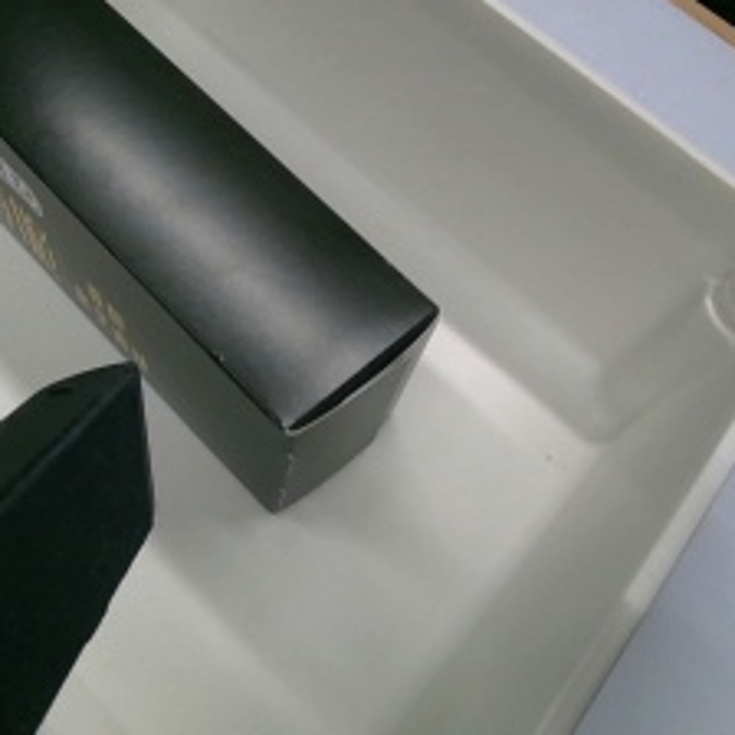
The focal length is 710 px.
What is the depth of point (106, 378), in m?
0.084
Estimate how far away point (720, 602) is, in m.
0.211
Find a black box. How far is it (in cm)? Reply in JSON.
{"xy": [264, 316], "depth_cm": 15.4}
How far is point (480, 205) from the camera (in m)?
0.234
